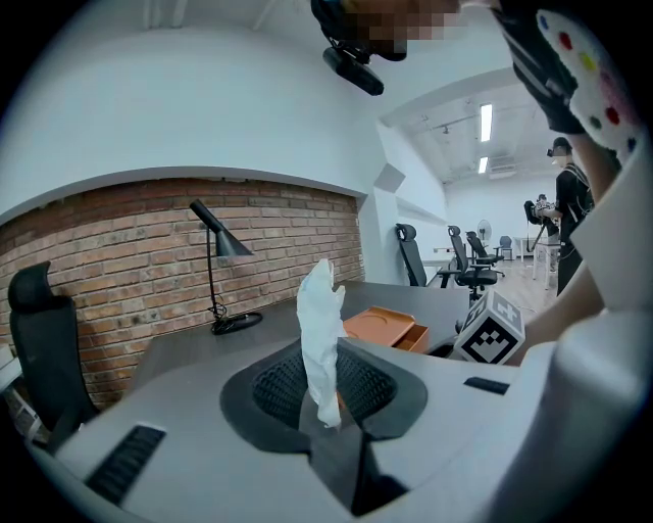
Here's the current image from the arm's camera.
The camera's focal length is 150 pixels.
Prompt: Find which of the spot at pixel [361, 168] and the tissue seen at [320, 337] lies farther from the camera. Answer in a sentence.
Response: Looking at the spot at pixel [361, 168] and the tissue seen at [320, 337], the one further back is the spot at pixel [361, 168].

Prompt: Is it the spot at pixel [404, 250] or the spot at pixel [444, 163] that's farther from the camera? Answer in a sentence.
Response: From the camera's viewpoint, the farther of the spot at pixel [404, 250] and the spot at pixel [444, 163] is the spot at pixel [444, 163].

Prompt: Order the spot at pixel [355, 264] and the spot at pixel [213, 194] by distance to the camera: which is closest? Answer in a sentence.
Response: Between the spot at pixel [355, 264] and the spot at pixel [213, 194], the one closer to the camera is the spot at pixel [213, 194].

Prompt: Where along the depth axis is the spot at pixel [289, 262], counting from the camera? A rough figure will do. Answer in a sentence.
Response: The image puts the spot at pixel [289, 262] at a depth of 35 inches.

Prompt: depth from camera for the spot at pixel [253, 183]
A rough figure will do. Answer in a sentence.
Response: The z-distance from the camera to the spot at pixel [253, 183] is 30 inches.

